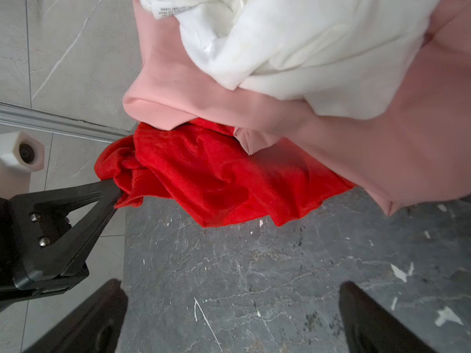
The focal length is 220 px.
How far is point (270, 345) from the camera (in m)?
0.192
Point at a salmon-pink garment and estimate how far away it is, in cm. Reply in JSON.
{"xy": [465, 129], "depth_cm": 8.3}
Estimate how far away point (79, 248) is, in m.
0.174
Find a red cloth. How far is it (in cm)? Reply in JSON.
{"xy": [189, 164], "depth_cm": 16.7}
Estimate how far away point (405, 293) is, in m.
0.126
